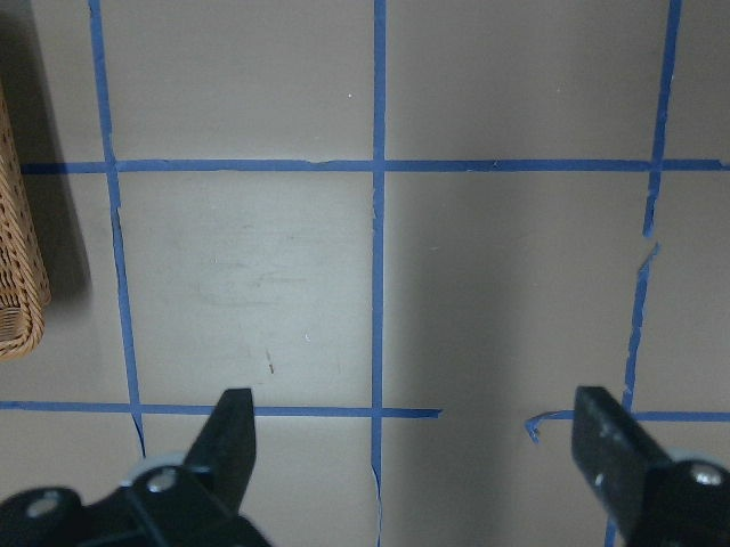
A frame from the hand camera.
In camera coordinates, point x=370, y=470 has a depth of 539 mm.
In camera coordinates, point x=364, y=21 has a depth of 447 mm.
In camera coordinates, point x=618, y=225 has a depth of 476 mm.
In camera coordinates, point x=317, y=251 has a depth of 491 mm.
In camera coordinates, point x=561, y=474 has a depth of 532 mm.
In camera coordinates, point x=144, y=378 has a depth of 525 mm.
